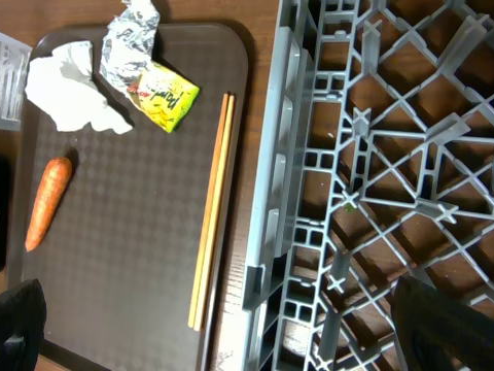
For someone facing the lens head-on, which arm, left or right, could reach the carrot without crossing their body?
Right
For the longest reach from an image edge to the brown tray seen at <112, 263>, should the arm enter from the left or right edge?
Right
